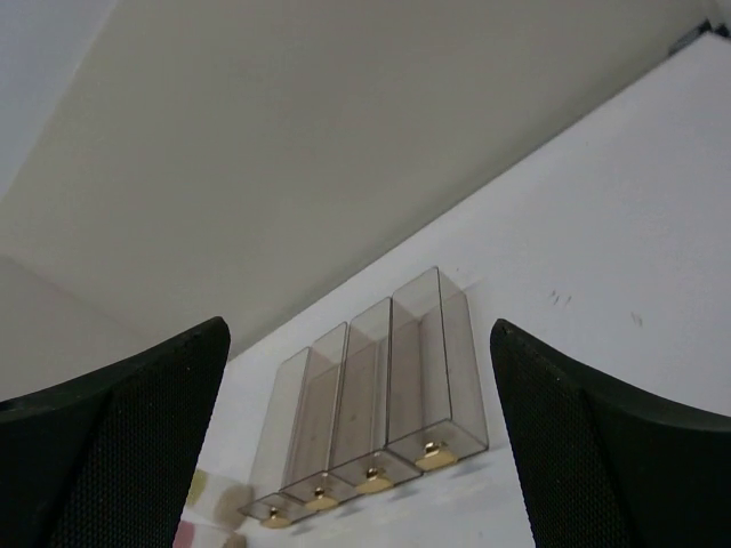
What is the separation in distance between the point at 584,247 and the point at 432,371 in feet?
0.739

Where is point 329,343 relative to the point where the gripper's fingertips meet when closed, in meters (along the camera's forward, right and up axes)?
(0.526, -0.063, -0.090)

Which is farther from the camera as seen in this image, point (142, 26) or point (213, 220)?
point (213, 220)

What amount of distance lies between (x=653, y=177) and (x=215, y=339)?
50.8 cm

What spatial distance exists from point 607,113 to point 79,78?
2.501ft

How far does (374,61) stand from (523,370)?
60.6 cm

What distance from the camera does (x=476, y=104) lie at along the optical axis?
26.15 inches

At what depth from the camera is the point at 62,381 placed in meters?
0.869

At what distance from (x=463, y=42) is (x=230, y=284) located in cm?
62.1

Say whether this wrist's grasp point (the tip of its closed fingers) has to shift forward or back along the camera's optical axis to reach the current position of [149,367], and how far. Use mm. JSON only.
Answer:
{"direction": "back", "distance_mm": 50}

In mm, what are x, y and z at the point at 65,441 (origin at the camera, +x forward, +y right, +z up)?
(72, -50, -28)

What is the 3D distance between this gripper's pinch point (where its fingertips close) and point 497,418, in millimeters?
339

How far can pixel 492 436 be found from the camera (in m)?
0.431

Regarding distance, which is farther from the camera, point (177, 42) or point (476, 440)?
point (177, 42)

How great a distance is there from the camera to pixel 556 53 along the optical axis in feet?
2.021

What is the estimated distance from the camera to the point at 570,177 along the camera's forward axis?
58.3cm

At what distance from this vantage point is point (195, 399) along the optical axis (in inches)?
4.81

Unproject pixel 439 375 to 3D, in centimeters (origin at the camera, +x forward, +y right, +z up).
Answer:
(53.3, 7.5, -12.4)

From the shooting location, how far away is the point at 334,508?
51.9 centimetres

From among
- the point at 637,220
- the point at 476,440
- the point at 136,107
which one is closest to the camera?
the point at 476,440

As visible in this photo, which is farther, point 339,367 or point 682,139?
point 339,367

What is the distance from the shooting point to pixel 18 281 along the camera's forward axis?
89.9 centimetres

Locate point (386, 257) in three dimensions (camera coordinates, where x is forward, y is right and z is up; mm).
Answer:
(809, 20, 24)

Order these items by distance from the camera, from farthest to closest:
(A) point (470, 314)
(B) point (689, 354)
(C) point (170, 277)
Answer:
(C) point (170, 277) > (A) point (470, 314) > (B) point (689, 354)

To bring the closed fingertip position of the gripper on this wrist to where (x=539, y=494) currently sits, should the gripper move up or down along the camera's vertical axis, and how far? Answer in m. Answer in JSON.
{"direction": "down", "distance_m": 0.033}

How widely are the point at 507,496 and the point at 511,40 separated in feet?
1.838

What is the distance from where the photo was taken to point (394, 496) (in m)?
0.468
